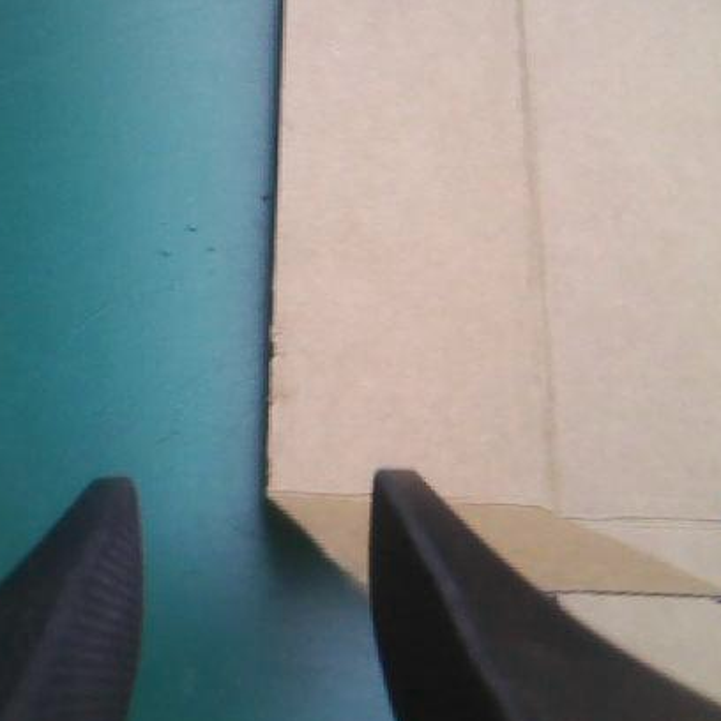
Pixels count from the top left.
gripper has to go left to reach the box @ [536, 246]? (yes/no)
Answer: No
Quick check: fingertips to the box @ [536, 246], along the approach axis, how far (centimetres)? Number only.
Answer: 19.6
